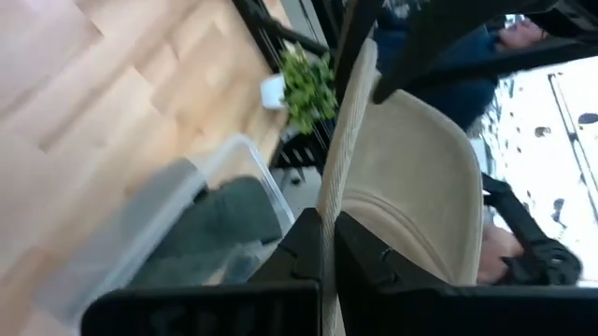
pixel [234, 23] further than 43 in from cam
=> No.
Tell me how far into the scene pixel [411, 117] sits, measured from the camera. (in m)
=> Roughly 0.183 m.
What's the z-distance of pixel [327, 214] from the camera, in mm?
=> Roughly 97 mm.
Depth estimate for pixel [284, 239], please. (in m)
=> Roughly 0.079 m.
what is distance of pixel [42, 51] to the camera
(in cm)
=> Roughly 31.6 cm.
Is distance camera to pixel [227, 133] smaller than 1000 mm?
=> Yes.
